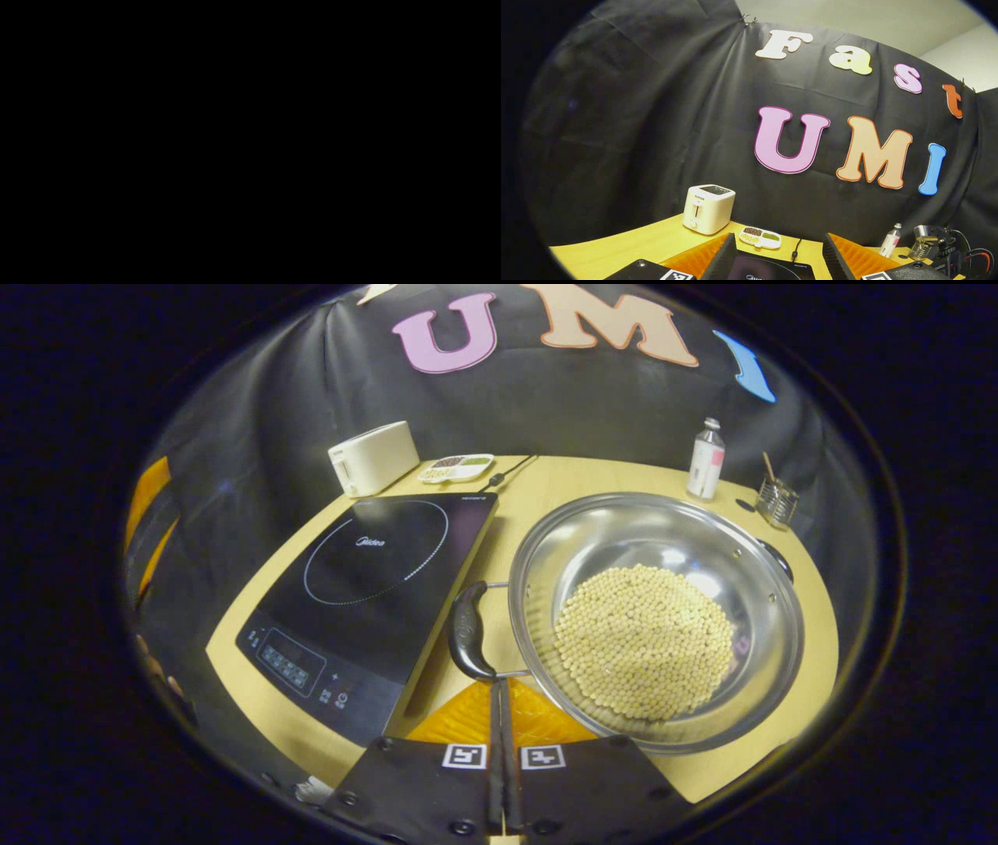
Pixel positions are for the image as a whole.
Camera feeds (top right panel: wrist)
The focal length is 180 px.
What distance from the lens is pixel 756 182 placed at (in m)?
0.77

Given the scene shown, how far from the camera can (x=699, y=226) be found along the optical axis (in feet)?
1.68

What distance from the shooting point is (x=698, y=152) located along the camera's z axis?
0.84m

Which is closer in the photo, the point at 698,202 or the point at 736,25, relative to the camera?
the point at 698,202

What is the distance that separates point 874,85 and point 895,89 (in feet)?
0.45

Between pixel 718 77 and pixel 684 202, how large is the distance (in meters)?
0.74

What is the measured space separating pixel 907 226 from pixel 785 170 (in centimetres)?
73.6

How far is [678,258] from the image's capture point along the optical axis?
85 millimetres

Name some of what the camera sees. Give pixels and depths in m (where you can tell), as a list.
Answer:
- white toaster (708, 209): 0.525 m
- wooden table (609, 256)

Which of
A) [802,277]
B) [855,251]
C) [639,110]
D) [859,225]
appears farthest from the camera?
[859,225]

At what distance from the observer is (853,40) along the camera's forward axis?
81.6cm

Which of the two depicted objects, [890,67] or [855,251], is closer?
[855,251]

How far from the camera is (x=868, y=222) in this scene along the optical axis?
59.0cm

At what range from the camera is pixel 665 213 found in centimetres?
71.8

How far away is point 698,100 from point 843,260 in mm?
899

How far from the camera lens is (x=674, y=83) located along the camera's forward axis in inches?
26.38

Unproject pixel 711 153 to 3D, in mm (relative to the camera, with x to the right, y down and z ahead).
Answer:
(-188, 71, 858)

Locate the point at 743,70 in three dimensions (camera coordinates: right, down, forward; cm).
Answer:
(-4.9, -44.0, 91.9)
